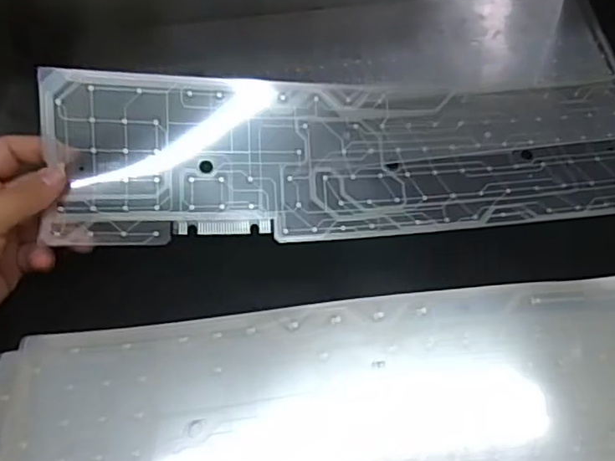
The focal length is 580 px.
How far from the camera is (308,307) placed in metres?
0.31

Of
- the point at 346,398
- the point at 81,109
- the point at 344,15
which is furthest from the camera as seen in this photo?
the point at 344,15

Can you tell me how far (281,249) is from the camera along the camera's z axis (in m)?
0.38

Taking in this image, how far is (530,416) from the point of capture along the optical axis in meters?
0.27

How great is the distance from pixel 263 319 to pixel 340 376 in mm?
54

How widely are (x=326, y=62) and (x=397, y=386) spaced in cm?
27.9

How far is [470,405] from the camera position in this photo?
27.5cm

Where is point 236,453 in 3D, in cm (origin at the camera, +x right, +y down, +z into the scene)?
(-3.4, 10.9, 28.5)

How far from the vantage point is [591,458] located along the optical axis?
25.8cm

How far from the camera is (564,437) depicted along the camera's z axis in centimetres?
26.2

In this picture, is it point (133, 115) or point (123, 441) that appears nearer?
point (123, 441)

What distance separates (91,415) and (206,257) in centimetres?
11.5

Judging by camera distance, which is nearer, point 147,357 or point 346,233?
point 147,357

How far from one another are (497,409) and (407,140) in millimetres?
200

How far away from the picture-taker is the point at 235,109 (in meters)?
0.40

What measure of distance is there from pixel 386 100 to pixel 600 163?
0.505ft

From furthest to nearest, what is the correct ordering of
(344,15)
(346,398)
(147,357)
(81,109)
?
(344,15) > (81,109) > (147,357) > (346,398)

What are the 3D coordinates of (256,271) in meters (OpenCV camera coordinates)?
(-0.032, 0.027, 0.379)

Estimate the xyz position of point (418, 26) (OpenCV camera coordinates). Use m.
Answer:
(0.093, -0.167, 0.476)

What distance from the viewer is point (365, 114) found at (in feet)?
1.34

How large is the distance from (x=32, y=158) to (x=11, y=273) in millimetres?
74

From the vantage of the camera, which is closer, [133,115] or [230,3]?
[133,115]

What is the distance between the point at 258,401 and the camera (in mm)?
295
